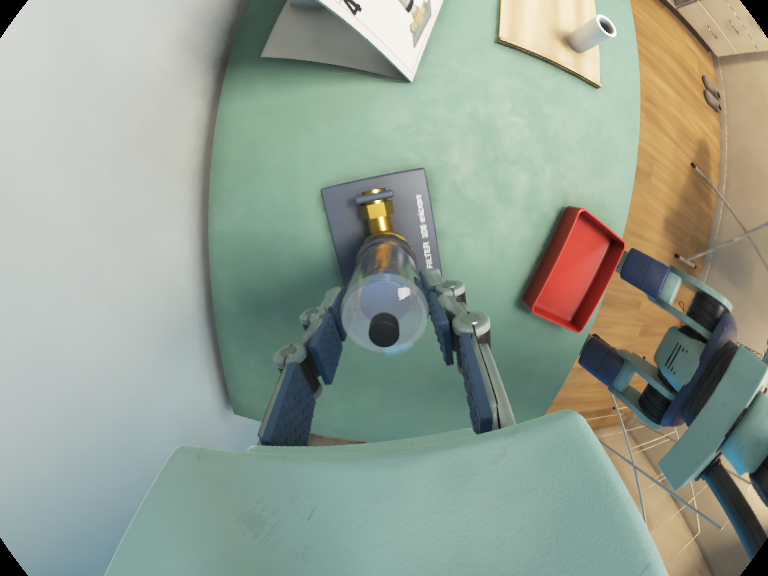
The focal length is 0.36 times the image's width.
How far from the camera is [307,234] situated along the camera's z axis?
320mm

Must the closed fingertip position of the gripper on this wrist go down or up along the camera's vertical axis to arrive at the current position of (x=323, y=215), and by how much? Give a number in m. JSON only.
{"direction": "up", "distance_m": 0.097}

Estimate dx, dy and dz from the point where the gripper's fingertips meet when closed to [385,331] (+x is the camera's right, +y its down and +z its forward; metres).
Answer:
(0.000, 0.010, -0.031)

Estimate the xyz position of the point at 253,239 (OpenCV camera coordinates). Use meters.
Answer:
(-0.167, -0.062, 0.322)

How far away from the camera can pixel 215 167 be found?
11.29 inches

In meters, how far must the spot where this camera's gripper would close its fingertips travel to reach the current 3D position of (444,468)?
0.135

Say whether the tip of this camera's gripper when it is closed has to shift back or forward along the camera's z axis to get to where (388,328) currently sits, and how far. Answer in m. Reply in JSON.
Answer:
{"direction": "back", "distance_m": 0.031}

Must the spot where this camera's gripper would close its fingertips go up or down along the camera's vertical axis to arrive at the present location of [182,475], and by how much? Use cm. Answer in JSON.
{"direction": "down", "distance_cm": 2.9}

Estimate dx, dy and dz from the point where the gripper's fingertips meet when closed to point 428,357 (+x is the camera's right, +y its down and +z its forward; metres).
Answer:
(0.063, 0.087, 0.211)

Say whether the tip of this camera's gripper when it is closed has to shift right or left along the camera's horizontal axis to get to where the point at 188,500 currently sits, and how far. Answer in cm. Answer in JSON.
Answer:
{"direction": "left", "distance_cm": 3.9}

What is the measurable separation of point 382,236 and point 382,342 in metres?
0.124

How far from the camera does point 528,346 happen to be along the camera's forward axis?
0.375 metres

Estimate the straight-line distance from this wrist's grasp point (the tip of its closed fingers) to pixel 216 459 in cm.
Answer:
13.4

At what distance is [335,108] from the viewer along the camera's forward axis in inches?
10.43

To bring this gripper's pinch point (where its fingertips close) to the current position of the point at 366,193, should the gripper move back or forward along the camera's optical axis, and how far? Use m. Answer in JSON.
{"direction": "forward", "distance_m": 0.096}

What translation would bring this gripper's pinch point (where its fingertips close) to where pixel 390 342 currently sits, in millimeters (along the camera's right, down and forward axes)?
(3, 16, -28)

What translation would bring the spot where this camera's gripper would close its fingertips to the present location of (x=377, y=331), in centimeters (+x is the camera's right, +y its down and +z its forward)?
(-0.4, 1.0, -3.0)

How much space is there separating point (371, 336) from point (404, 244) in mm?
117

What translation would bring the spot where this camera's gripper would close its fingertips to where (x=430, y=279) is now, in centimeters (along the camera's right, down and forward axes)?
(2.7, -1.7, -0.9)
